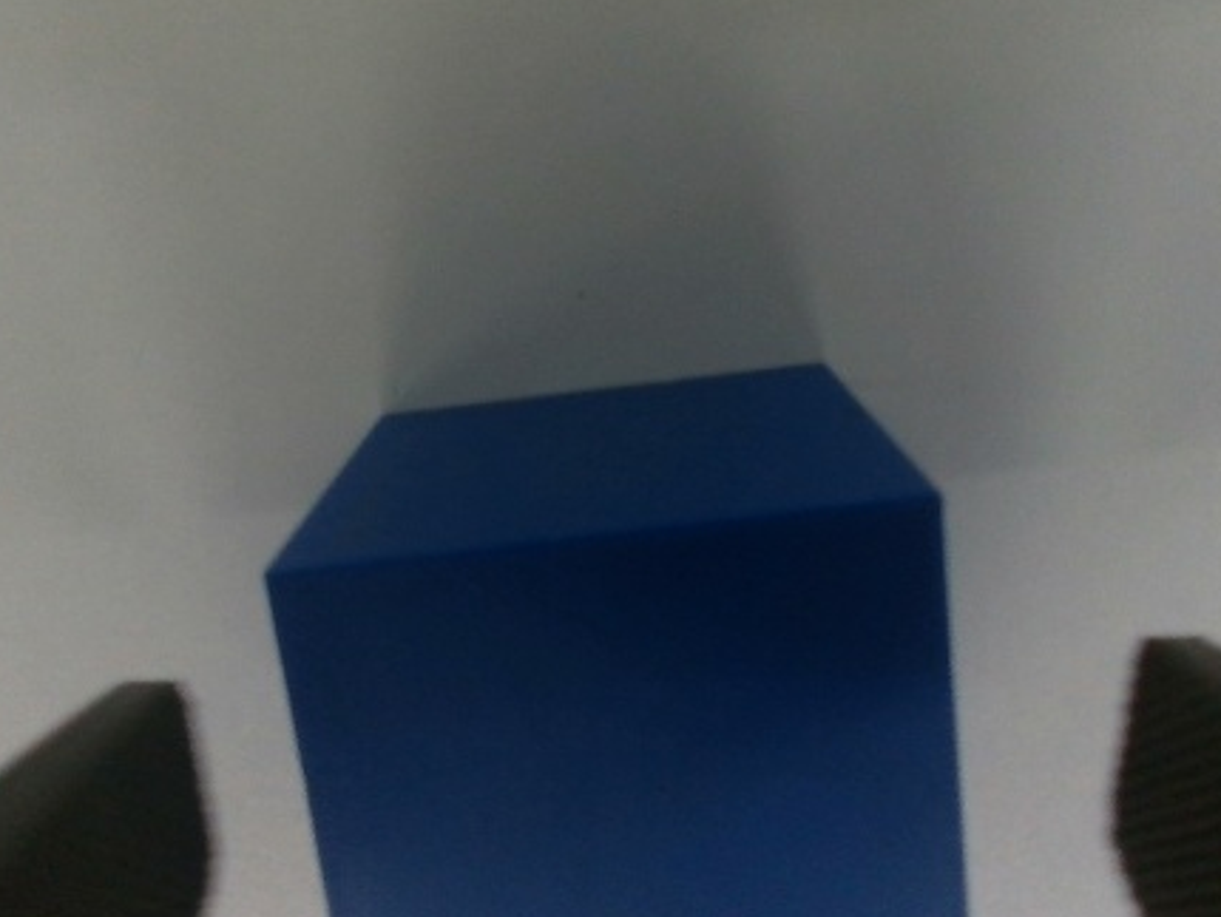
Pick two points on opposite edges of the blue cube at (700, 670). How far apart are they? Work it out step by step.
Physical span ≈ 5.1 cm
Endpoints: (290, 699), (947, 654)
Apparent span = √((947 − 290)² + (699 − 654)²) = 659 px
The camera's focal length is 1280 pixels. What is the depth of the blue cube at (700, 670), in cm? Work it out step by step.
Depth = focal length × physical span ÷ apparent span = 1280 × 5.1 ÷ 659 = 9.9 cm
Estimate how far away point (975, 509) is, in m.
0.147
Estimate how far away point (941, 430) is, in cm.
14.5
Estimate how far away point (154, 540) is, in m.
0.149
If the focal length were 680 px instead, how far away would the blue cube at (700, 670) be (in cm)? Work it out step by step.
Depth = focal length × physical span ÷ apparent span = 680 × 5.1 ÷ 659 = 5.3 cm
